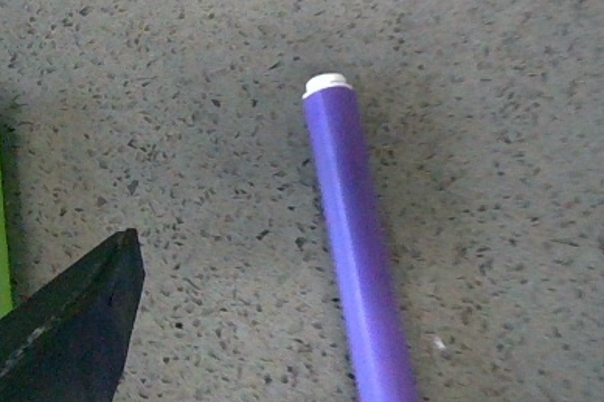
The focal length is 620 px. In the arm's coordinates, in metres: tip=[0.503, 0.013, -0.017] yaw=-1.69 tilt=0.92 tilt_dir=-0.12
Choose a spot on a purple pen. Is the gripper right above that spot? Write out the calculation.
Purple pen: at (381, 359)
Spot straight below the gripper: (357, 303)
Gap right in the picture ≈ 0.006 m
Gap up in the picture ≈ -0.014 m
Picture right, in the arm's axes = (cos(yaw), sin(yaw)) = (cos(-1.69), sin(-1.69)) = (-0.119, -0.993)
Picture up, in the arm's axes = (-sin(yaw), cos(yaw)) = (0.993, -0.119)
Move = gap right × picture right + gap up × picture up = 0.006 × (-0.119, -0.993) + (-0.014) × (0.993, -0.119) = (-0.015, -0.004) m
New position = tip + move = (0.503, 0.013) + (-0.015, -0.004) = (0.488, 0.009) m
Length of the move = √((-0.015)² + (-0.004)²) = 0.016 m
Lined up (within 0.02 m)? 0.016 < 0.02, so yes
